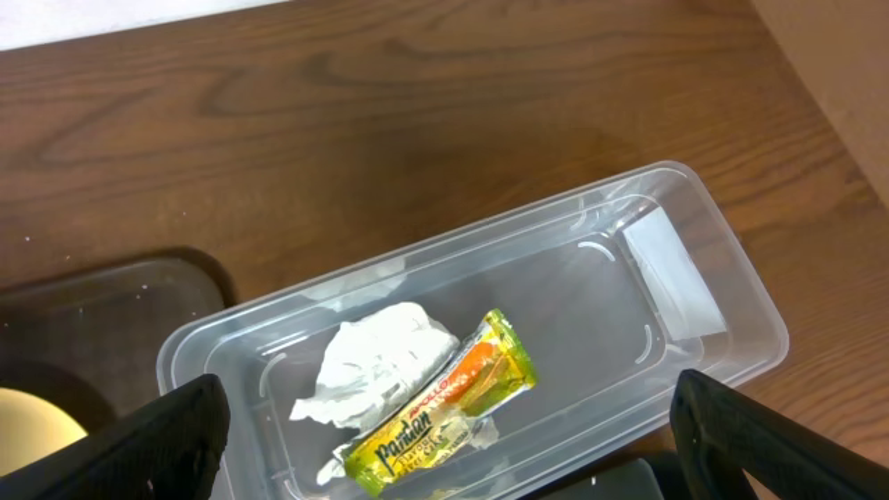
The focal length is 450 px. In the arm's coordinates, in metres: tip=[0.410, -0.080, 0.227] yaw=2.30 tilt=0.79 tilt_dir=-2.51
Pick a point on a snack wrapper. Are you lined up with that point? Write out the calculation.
Snack wrapper: pixel (489, 374)
Going straight down, the gripper lands at: (409, 414)
Error right in the image ≈ 0.048 m
Error up in the image ≈ 0.024 m
Image right, in the arm's axes = (cos(yaw), sin(yaw)) = (cos(2.30), sin(2.30)) = (-0.666, 0.746)
Image up, in the arm's axes = (-sin(yaw), cos(yaw)) = (-0.746, -0.666)
Move = error right × image right + error up × image up = 0.048 × (-0.666, 0.746) + 0.024 × (-0.746, -0.666) = (-0.050, 0.020) m
New position = tip + move = (0.410, -0.080) + (-0.050, 0.020) = (0.360, -0.060) m
Distance to move = √((-0.050)² + 0.020²) = 0.054 m
Lined up (within 0.02 m)? 0.054 ≥ 0.02, so no
